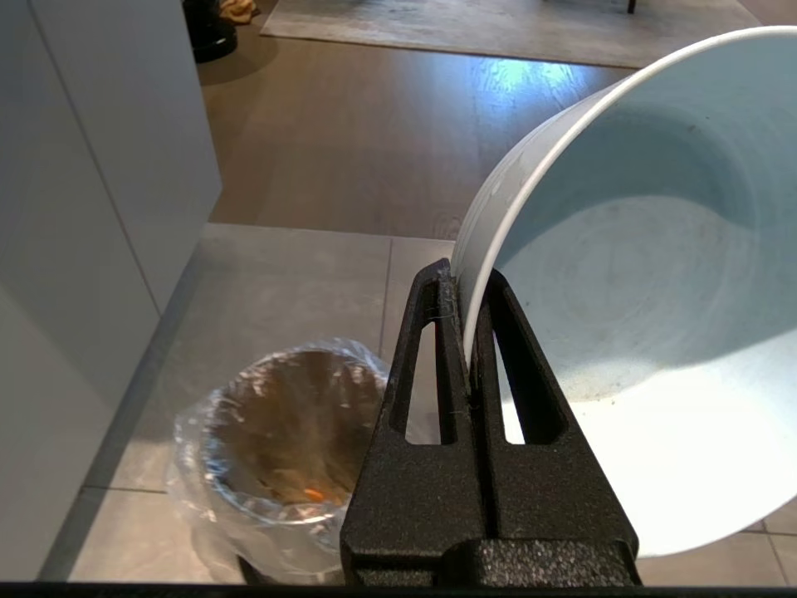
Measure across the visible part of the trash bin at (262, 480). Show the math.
Physical span ≈ 21.6 cm
Endpoints: (245, 560), (292, 349)
Apparent span = √((292 − 245)² + (560 − 349)²) = 216 px
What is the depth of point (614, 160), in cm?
18.2
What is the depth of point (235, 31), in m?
1.83
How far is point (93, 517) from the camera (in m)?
0.75
